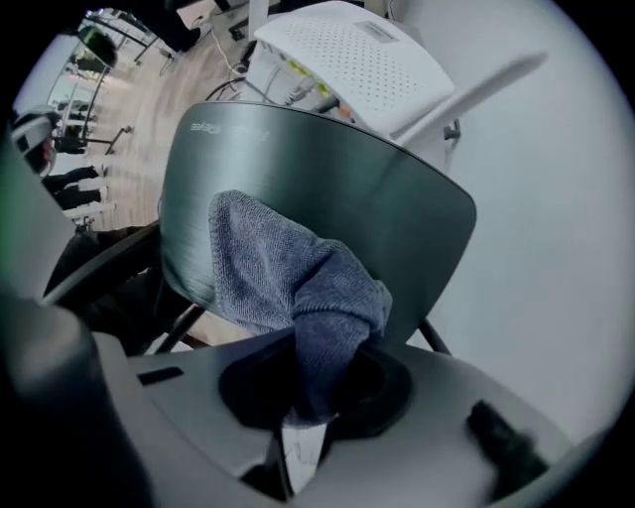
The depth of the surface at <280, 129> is 7.6 cm.
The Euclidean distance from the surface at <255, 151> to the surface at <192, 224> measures 7.2 cm.
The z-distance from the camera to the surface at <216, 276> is 11.0 cm.
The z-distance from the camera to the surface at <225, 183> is 8.6 cm.
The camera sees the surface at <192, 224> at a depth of 9.4 cm.
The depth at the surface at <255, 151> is 8.0 cm.
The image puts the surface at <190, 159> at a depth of 8.1 cm.
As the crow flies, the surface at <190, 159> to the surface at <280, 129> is 7.2 cm.
